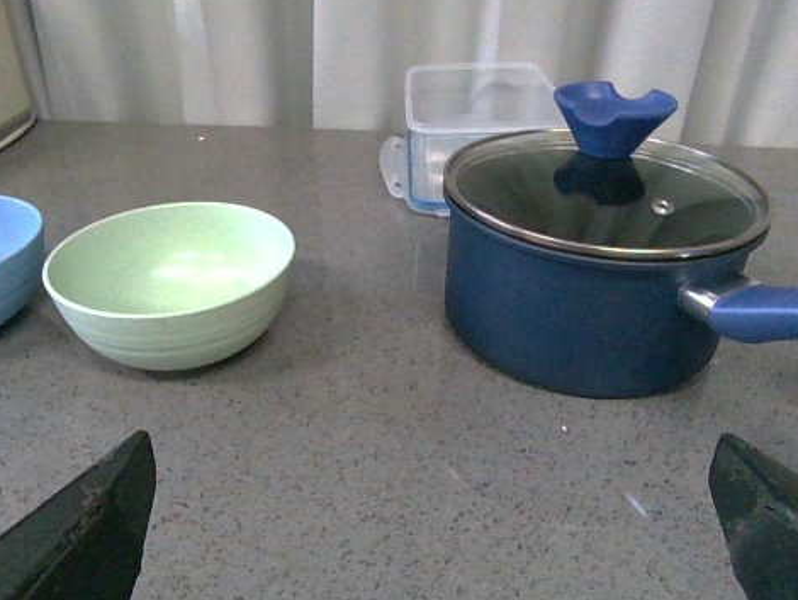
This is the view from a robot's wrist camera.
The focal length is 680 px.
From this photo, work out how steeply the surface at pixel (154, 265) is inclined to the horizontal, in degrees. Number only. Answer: 59
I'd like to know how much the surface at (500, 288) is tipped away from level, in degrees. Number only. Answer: 85
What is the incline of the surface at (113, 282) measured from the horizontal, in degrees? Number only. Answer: 62
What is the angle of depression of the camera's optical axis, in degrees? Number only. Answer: 31
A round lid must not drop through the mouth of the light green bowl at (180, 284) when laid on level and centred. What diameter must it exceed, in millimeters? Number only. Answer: 128
